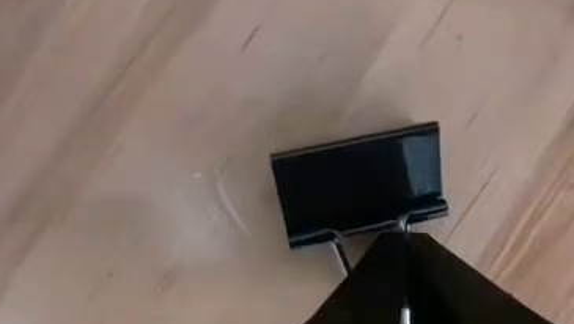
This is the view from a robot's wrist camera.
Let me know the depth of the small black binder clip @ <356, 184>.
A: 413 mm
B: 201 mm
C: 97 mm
C
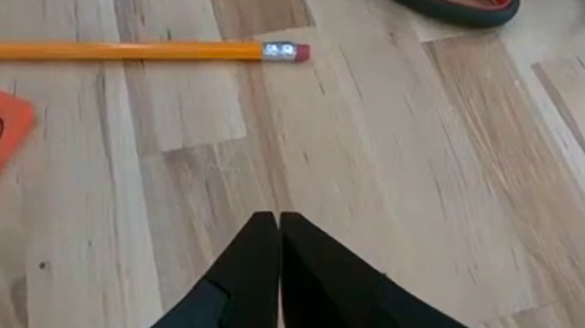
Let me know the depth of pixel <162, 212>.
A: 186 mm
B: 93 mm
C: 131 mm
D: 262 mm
A
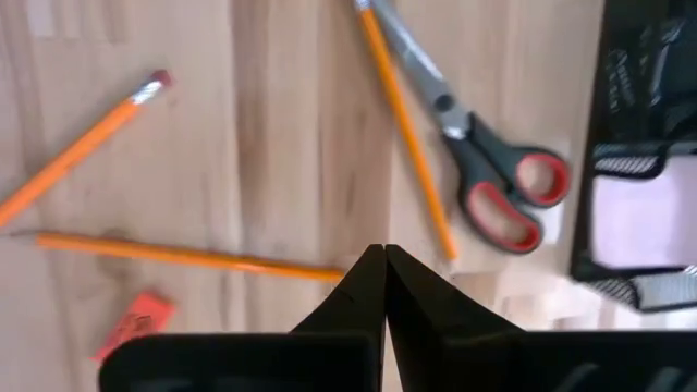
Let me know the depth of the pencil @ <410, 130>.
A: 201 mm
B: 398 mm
A
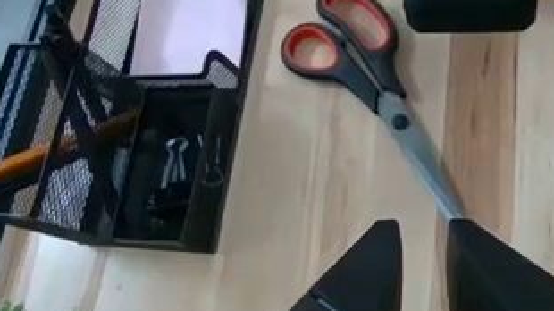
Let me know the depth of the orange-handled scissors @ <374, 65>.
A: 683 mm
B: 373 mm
B
